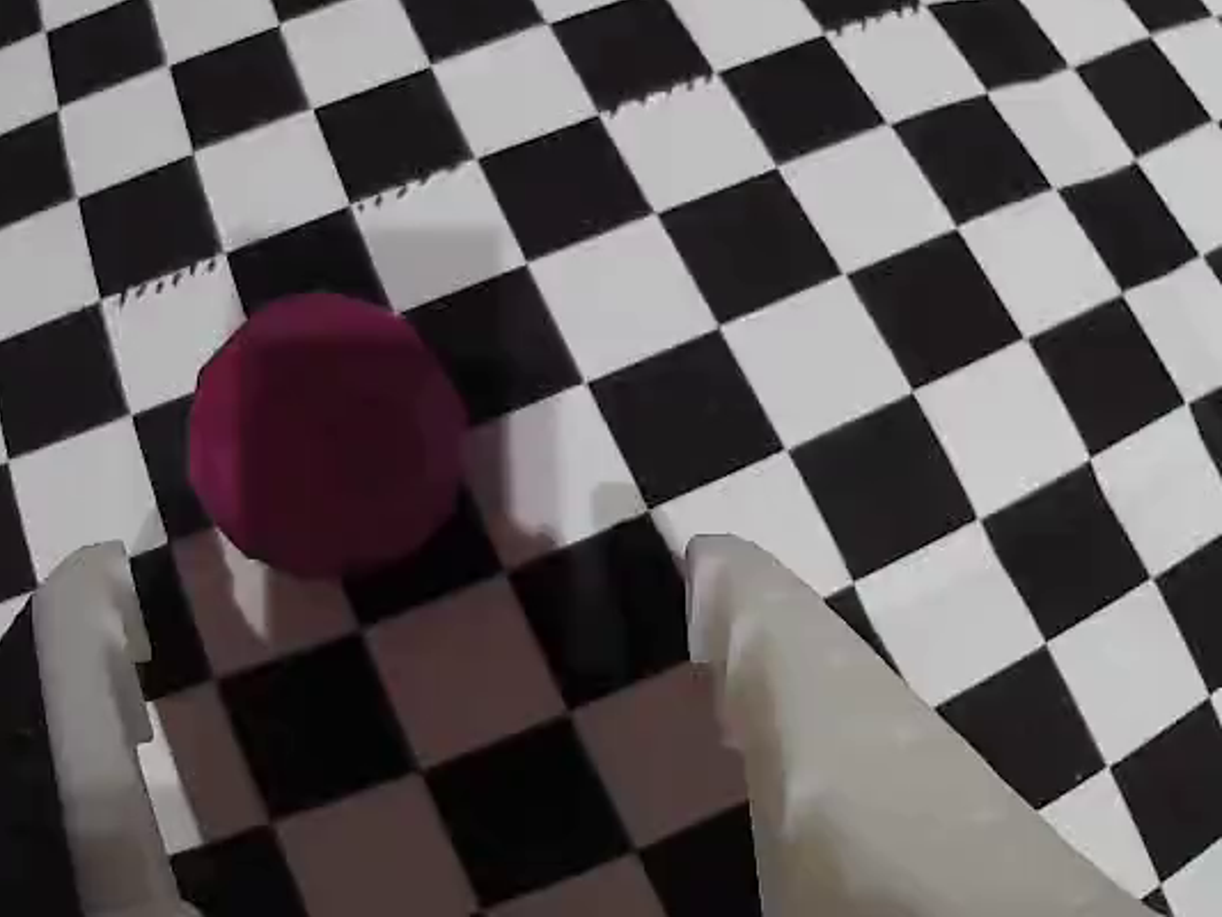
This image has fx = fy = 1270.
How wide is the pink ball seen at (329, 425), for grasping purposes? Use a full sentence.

Side to side, the width of the pink ball seen at (329, 425) is about 3.2 cm.

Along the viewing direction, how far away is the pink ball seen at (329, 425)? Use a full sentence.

From where the picture was taken, the pink ball seen at (329, 425) is about 13.6 cm away.

